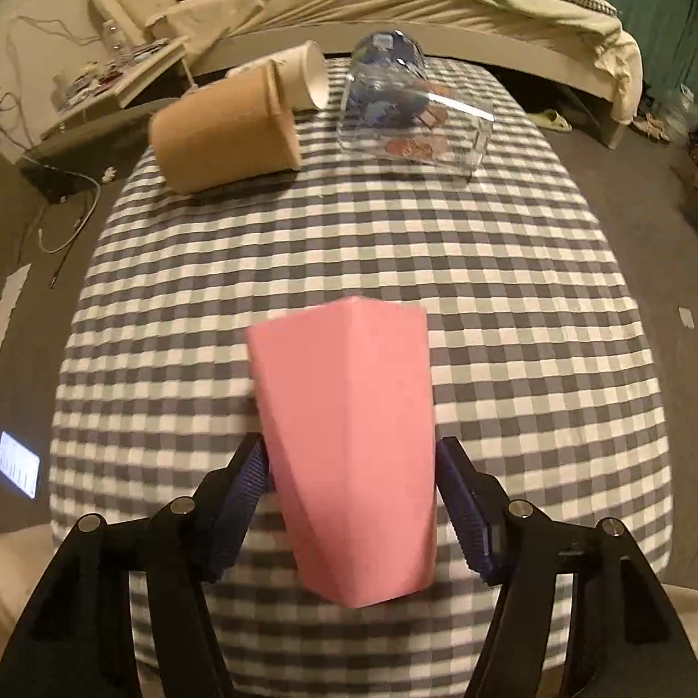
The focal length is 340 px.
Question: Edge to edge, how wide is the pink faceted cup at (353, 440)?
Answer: 52 mm

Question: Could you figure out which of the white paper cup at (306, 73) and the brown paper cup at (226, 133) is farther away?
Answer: The white paper cup

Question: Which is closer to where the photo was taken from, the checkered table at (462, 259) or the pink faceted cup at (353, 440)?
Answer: The pink faceted cup

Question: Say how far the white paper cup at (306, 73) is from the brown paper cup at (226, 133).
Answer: 113 mm

